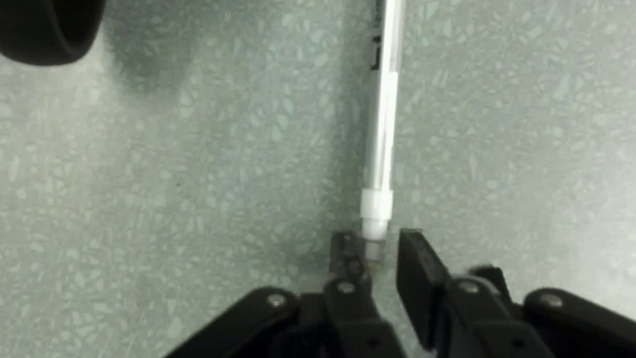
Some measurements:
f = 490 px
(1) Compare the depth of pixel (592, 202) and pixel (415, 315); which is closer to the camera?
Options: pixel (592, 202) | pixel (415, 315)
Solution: pixel (415, 315)
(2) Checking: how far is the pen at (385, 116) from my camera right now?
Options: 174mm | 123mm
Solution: 174mm
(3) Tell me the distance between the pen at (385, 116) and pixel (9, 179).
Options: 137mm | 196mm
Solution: 137mm
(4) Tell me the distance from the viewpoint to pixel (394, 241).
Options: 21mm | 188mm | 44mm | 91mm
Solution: 188mm
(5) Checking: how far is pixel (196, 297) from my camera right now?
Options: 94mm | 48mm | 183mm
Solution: 183mm
